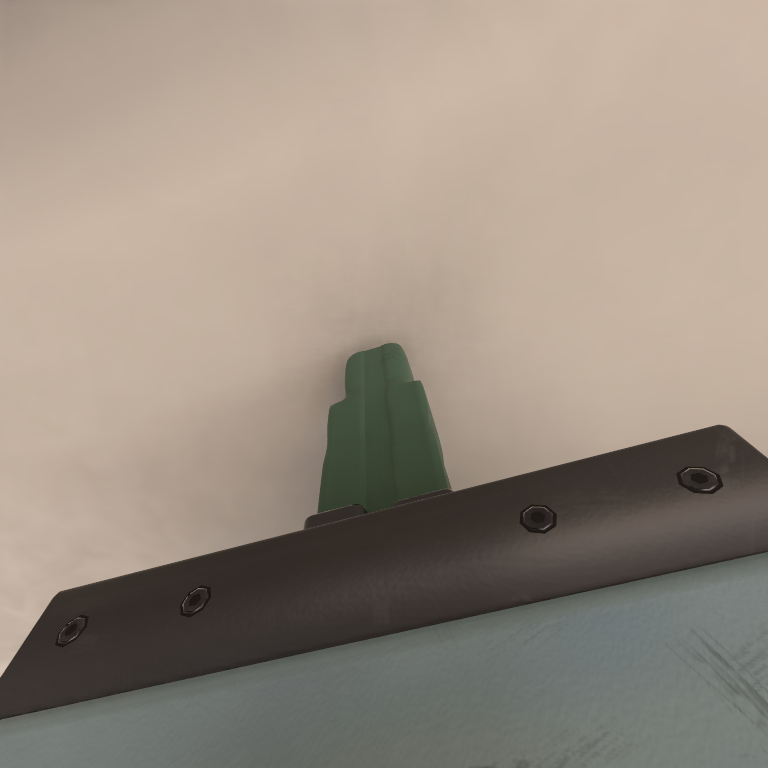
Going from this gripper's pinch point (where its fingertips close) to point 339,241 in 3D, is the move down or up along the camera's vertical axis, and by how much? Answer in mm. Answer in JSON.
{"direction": "up", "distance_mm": 43}

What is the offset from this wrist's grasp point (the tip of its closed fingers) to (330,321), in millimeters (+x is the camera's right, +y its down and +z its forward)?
(-19, -18, 4)

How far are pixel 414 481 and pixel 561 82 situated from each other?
121mm

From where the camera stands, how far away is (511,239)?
0.14 meters

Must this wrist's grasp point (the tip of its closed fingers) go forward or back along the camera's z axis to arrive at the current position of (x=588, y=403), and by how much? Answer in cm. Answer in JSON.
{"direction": "forward", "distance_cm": 2.9}

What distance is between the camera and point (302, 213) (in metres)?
0.14

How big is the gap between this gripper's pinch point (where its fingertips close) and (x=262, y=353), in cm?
4.7

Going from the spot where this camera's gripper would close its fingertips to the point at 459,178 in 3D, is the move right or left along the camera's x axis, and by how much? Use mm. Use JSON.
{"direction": "right", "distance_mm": 25}

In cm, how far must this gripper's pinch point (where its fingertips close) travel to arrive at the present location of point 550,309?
6.7

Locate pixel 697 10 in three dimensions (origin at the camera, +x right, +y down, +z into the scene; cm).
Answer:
(8.5, -10.1, 11.6)

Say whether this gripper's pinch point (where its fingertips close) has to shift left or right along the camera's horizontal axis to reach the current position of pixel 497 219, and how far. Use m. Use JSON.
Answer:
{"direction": "right", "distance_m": 0.039}

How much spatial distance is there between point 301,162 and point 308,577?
0.389 feet

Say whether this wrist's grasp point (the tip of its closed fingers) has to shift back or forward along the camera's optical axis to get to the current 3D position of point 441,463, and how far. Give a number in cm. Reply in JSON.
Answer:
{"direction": "back", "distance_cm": 6.2}

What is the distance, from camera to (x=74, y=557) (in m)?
0.21

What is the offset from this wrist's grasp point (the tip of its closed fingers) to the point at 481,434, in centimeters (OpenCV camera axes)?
(4.4, 2.7, 3.4)

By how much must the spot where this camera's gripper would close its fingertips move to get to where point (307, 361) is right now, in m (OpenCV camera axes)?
(-0.028, -0.004, 0.012)

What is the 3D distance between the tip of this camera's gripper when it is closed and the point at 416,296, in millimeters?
30

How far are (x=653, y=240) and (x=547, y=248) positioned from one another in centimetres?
3.7

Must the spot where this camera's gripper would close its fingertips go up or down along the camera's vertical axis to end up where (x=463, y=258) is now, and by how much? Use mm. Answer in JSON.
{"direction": "up", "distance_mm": 39}

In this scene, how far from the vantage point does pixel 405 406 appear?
0.11 metres
